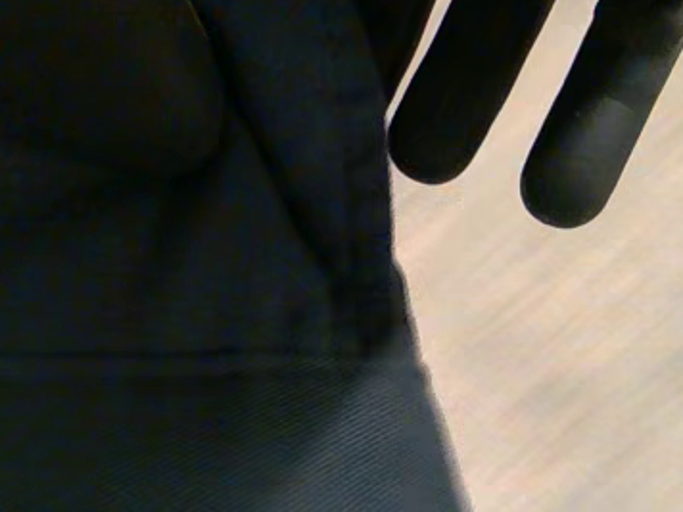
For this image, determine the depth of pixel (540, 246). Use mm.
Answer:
The camera is 558 millimeters from pixel (540, 246).
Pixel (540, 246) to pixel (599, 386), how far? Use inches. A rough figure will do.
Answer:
4 inches
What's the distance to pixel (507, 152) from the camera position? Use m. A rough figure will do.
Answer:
That's 0.55 meters.
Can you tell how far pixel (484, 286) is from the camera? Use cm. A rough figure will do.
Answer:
Somewhere near 57 centimeters.
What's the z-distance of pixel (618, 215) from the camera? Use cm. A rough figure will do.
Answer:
The camera is 54 centimeters from pixel (618, 215).
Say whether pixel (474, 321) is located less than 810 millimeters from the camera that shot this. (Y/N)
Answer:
Y
